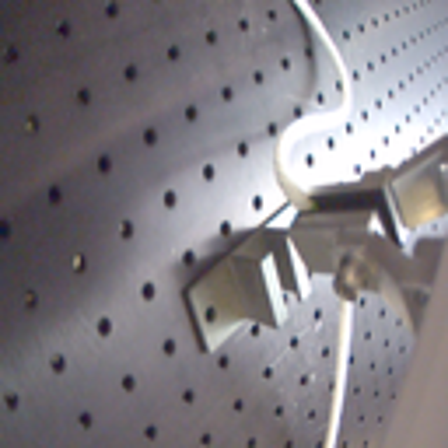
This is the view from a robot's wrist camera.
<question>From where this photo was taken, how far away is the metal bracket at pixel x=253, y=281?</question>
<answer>~7.1 inches</answer>
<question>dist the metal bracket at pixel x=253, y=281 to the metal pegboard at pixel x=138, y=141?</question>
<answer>~3.0 inches</answer>
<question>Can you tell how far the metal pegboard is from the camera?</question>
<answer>~6.4 inches</answer>
